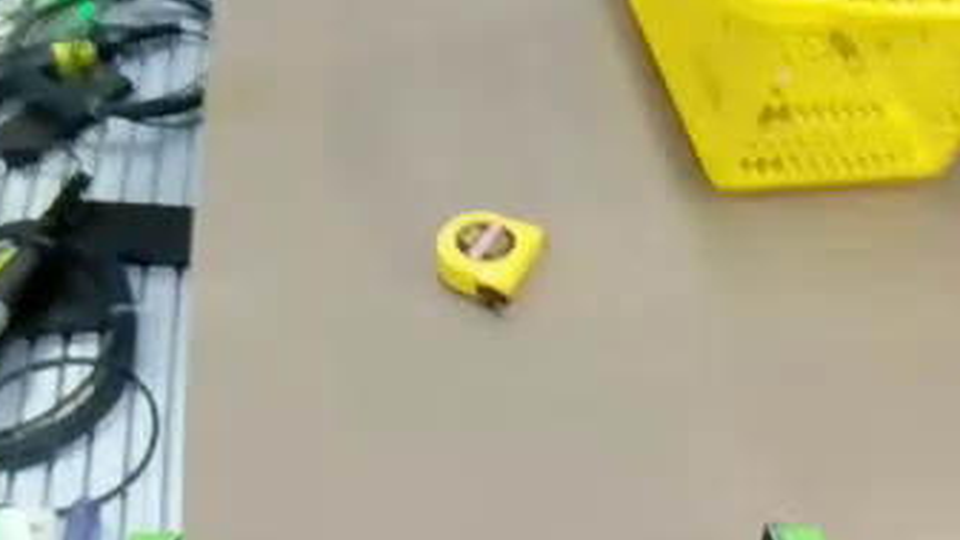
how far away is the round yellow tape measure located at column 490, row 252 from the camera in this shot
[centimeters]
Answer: 65.0cm
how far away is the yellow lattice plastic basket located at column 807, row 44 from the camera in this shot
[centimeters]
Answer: 59.5cm
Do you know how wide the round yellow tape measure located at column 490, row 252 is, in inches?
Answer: 2.4in
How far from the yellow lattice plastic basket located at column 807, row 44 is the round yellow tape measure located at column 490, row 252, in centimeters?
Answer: 23.4cm
